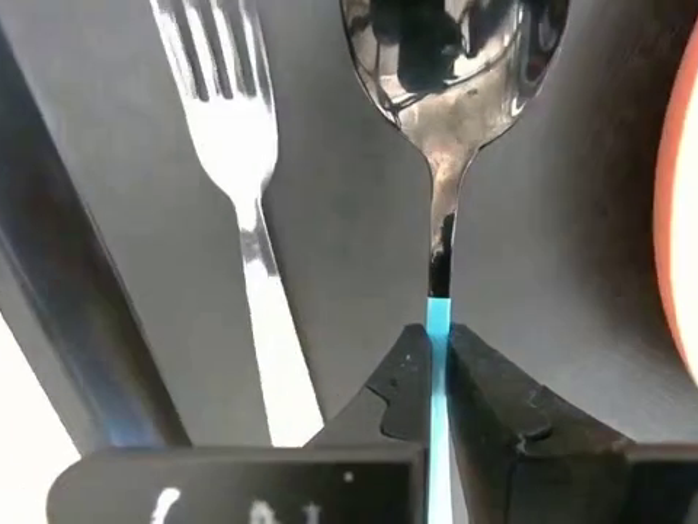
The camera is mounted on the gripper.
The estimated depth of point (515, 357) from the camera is 0.170 m.
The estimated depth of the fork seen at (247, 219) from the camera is 0.146 m.
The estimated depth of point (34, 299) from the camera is 0.138 m.
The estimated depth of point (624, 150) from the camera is 0.151 m.
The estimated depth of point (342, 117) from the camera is 0.141 m.
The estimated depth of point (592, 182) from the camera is 0.154 m.
